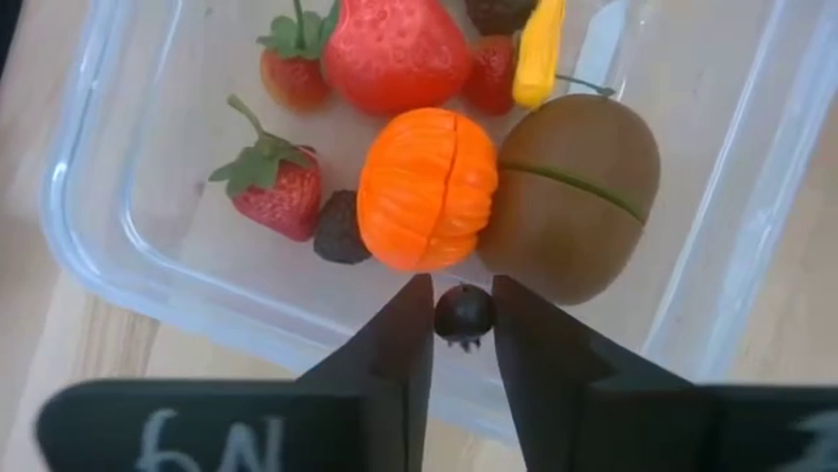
To grasp the bright orange ball at (428, 188), the gripper must open about 4.1cm.
The distance separating the bright orange ball at (428, 188) and the brown kiwi at (575, 197) is roughly 4.3cm.
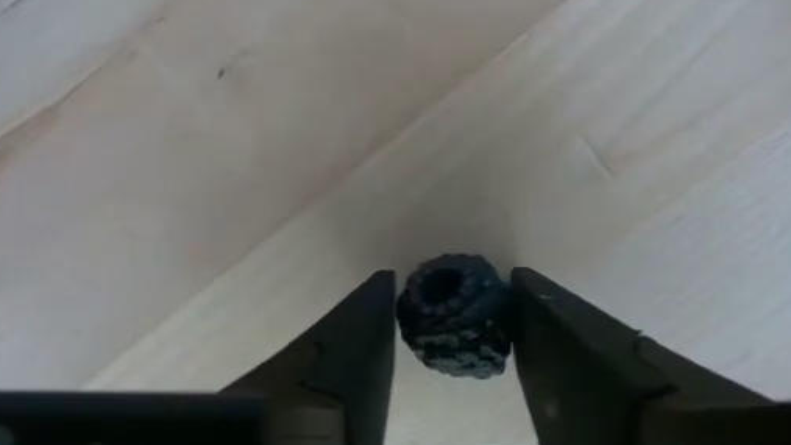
To grasp the tiny dark berry at (453, 314), the gripper must open about 2.1cm.
